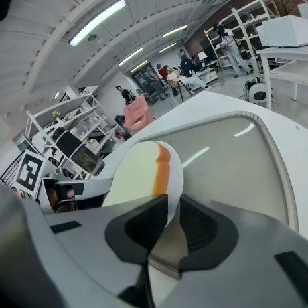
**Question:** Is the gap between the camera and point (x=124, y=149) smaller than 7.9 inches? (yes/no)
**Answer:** no

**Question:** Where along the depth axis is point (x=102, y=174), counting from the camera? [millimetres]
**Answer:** Depth: 417 millimetres.

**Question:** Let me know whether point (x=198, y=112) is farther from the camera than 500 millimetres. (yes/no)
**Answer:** no

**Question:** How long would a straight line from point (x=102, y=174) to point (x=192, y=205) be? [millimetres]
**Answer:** The distance is about 425 millimetres.

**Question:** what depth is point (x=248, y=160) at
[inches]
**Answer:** 3.7 inches or so.

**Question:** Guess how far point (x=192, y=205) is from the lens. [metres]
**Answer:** It's about 0.076 metres away.

